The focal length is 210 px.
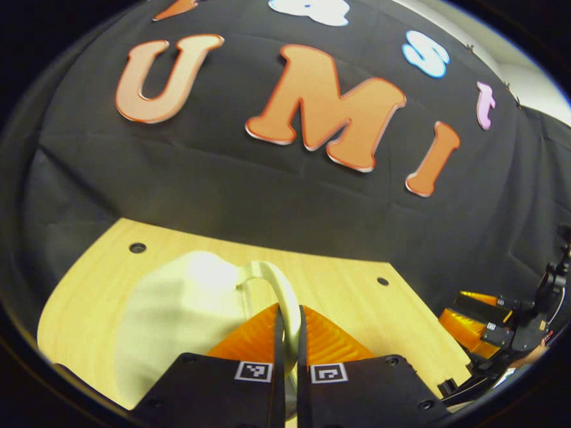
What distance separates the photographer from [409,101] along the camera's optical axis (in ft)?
1.632

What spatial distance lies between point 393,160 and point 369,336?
67.6 centimetres

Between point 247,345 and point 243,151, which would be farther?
point 243,151

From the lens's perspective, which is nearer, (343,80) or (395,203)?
(343,80)

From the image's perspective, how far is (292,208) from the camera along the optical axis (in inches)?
27.99

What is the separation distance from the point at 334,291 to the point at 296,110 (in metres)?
0.707

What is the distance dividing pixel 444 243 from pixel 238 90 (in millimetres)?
1090

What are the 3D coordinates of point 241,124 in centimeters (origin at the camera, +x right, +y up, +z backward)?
(-12.5, 29.0, -52.9)

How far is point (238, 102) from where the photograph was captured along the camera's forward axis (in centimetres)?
49.1

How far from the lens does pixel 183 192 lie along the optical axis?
63.7 centimetres

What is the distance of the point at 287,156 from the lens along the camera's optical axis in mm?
601

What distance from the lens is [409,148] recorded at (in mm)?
587

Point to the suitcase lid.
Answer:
(173, 324)

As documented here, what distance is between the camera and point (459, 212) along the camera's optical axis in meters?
0.701

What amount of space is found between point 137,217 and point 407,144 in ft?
3.458

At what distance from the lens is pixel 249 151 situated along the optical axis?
0.581 metres

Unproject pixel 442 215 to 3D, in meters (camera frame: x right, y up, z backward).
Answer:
(0.681, -0.002, -0.709)

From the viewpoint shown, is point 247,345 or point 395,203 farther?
point 395,203
